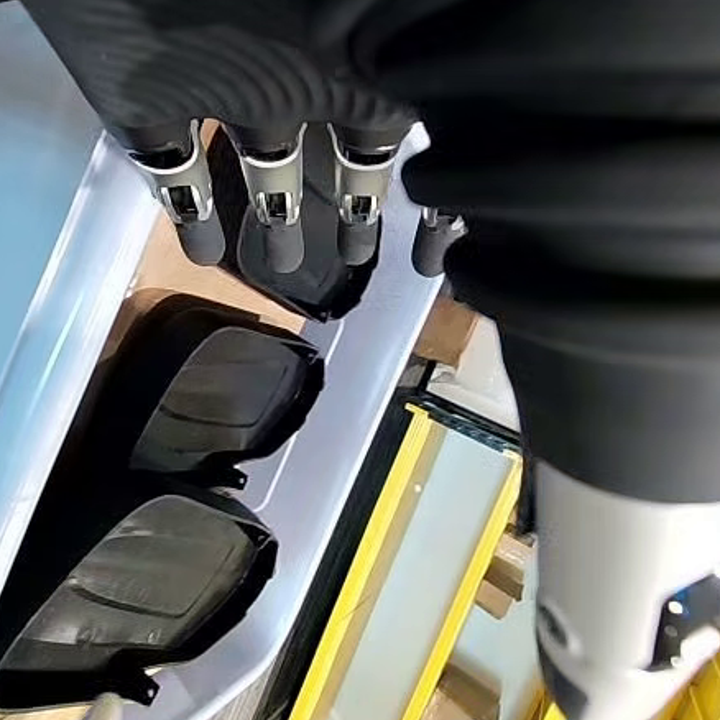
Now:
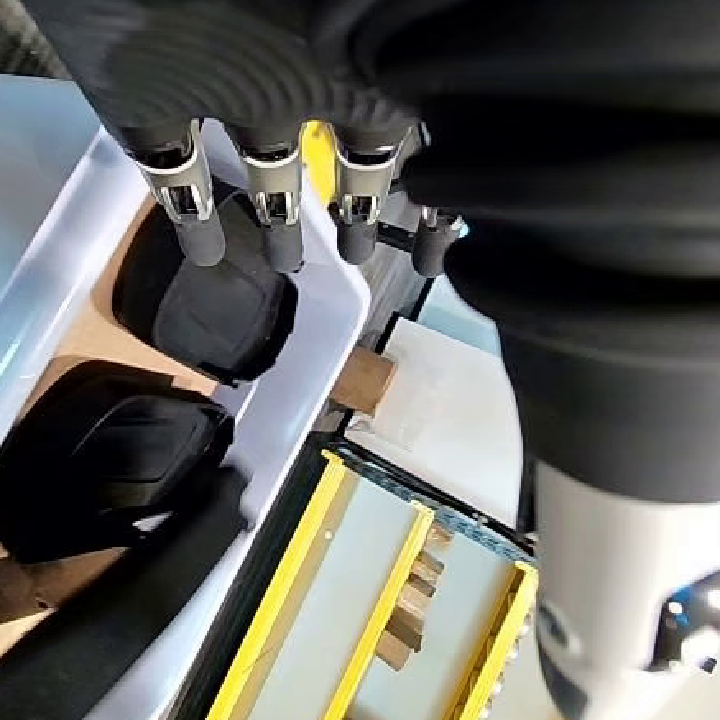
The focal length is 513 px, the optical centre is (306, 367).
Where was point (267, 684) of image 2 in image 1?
[366, 633]
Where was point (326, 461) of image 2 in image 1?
[410, 414]
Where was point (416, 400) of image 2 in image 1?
hidden
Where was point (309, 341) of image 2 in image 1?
[394, 279]
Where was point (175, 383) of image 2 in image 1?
[262, 320]
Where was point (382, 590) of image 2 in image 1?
[478, 541]
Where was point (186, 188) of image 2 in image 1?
on the gripper
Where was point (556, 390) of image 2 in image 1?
on the gripper
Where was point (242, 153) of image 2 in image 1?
on the gripper
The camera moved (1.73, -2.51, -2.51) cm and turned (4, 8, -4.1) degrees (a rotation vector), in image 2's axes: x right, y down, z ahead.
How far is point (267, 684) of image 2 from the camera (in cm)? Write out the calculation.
In image 1: (366, 633)
Lens distortion: small
With the camera's turn undone = (366, 633) rotated by (-4, -8, 4.1) degrees = (274, 680)
Disparity in x = 274 - 267 = 7 px, too small to triangulate
Estimated depth: about 136.2 cm
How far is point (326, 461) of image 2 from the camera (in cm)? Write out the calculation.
In image 1: (410, 414)
Lens distortion: small
With the camera's turn undone = (410, 414) rotated by (-4, -8, 4.1) degrees = (333, 454)
Disparity in x = 333 - 326 = 7 px, too small to triangulate
Estimated depth: about 134.3 cm
